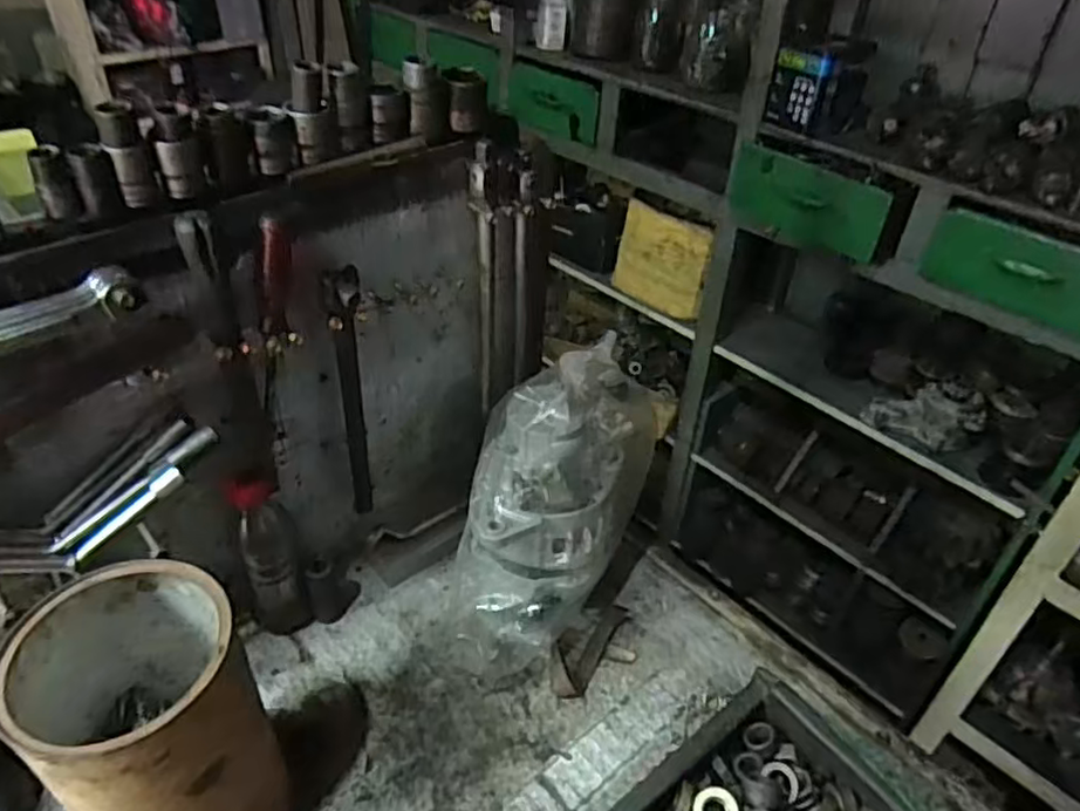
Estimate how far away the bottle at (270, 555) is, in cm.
67.6
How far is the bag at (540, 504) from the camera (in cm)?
66.9
